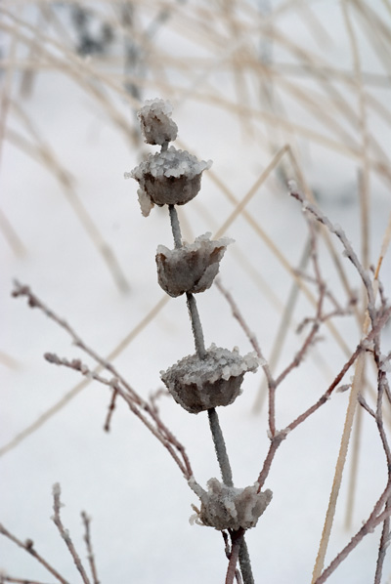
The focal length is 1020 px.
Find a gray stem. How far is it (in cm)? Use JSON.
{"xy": [220, 447], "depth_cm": 31.0}
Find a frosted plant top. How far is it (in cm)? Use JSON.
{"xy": [170, 165], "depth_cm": 30.4}
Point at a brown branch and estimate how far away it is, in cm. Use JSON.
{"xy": [113, 384], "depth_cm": 37.6}
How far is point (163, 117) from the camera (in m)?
0.31
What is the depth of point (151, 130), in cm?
30.9
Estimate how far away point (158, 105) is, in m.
0.31
